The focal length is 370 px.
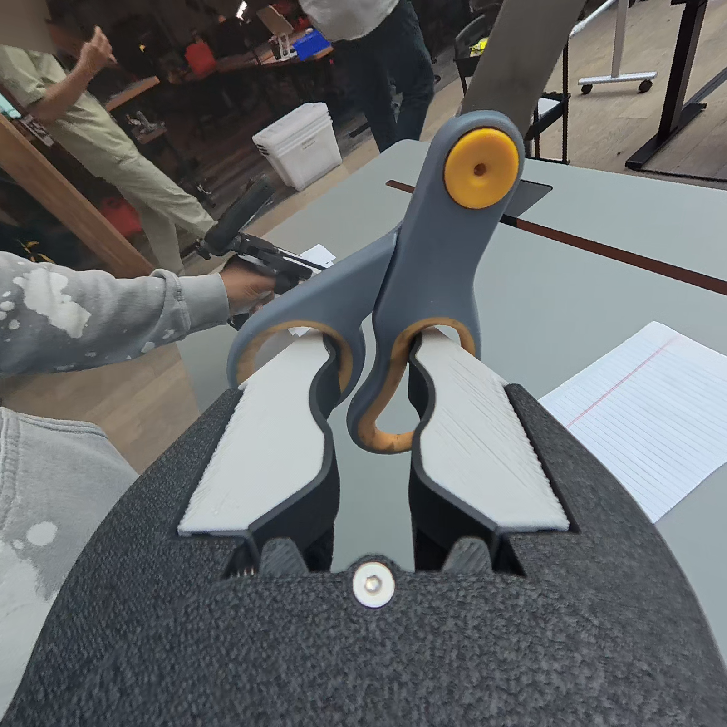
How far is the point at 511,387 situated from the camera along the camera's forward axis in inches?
3.74

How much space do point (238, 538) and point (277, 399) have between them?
35 millimetres

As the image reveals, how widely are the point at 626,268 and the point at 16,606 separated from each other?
63.0 centimetres

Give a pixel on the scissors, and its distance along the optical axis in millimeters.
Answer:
[427, 267], 100 millimeters

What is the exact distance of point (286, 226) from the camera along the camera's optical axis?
904mm

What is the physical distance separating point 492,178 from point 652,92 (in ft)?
9.71

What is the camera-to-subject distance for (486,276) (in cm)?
53.8

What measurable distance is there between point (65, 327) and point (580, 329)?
22.40 inches

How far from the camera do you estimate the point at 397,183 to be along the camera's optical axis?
32.48 inches

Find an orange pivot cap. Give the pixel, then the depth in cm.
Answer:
(482, 168), 8.6 cm

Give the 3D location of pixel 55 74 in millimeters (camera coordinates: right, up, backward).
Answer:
(-1259, 1191, -1508)

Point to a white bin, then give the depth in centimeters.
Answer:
(300, 144), 275.0 centimeters

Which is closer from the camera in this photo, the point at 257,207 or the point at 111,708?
the point at 111,708

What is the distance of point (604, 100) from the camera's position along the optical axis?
213.8 cm

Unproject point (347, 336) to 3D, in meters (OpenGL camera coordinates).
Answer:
(-0.004, 0.009, -0.112)

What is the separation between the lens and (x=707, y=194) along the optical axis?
47.0 centimetres

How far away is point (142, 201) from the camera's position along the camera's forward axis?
1971mm

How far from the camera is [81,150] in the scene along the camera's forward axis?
1.68 metres

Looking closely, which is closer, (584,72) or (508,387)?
(508,387)

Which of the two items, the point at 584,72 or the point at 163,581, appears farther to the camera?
the point at 584,72
